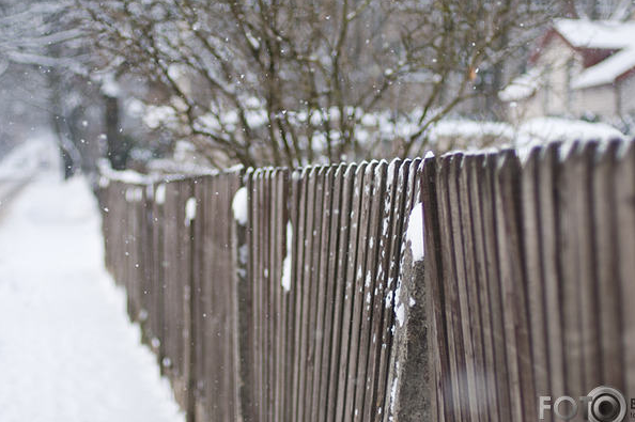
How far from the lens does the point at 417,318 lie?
2.05m

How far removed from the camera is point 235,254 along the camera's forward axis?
4017 mm

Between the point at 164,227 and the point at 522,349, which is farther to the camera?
the point at 164,227

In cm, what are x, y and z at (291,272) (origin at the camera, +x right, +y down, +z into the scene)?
(-13, 31, 322)

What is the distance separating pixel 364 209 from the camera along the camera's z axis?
96.5 inches

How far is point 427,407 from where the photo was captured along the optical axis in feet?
6.91

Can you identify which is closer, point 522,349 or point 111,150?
point 522,349

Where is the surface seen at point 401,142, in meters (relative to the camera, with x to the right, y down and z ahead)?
(0.84, -0.69, 6.45)

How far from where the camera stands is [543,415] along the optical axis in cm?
145

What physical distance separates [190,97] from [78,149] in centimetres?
2899

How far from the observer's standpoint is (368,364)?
7.84ft

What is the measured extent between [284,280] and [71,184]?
33.2m

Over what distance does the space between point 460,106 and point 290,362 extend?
70.4ft

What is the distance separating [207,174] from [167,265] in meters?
1.92

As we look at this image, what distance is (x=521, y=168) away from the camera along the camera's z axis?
5.03 feet

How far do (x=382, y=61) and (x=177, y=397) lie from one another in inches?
177

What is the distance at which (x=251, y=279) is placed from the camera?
3888 mm

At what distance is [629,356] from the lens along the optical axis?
1184 mm

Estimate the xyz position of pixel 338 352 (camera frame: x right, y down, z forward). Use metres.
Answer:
(0.09, 0.59, 2.69)

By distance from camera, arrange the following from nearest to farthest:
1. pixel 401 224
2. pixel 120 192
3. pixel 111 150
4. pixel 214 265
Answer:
pixel 401 224 < pixel 214 265 < pixel 120 192 < pixel 111 150

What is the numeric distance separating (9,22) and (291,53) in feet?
30.3

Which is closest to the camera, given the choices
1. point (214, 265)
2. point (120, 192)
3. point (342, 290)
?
point (342, 290)

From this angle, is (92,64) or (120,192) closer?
(92,64)
